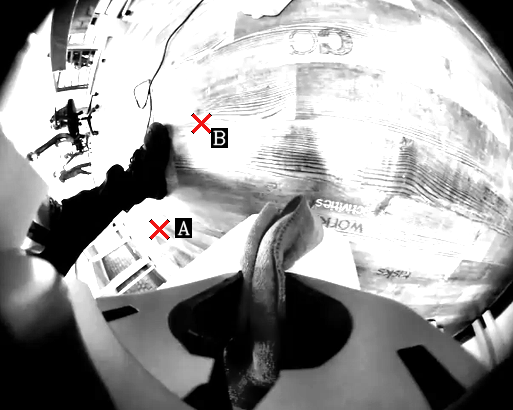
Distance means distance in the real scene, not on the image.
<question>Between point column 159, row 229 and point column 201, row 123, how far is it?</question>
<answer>63.4 centimeters</answer>
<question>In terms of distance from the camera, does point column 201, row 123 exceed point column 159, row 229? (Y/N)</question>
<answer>N</answer>
